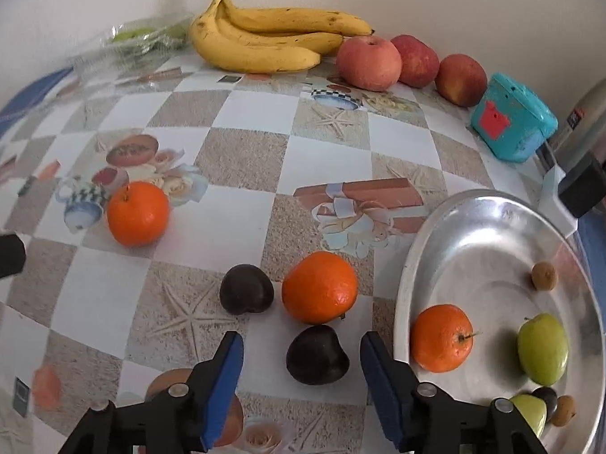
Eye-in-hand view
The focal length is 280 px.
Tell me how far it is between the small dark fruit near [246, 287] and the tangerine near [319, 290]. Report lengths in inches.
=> roughly 1.4 inches
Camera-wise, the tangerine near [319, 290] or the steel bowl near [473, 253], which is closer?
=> the tangerine
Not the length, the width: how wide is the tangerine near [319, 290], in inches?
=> roughly 1.4 inches
